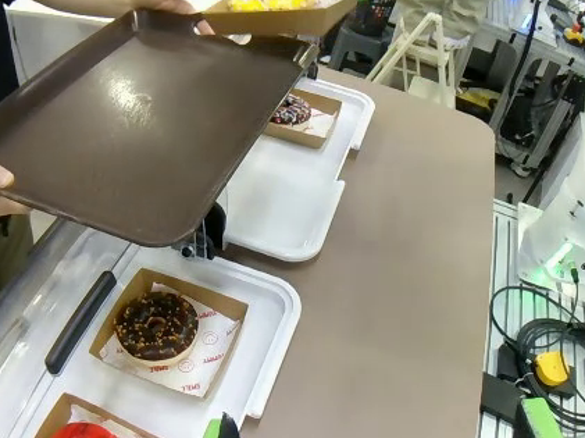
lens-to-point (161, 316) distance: 0.552 m.
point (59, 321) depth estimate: 0.551 m.
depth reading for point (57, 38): 1.255 m.
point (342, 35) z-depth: 2.420 m.
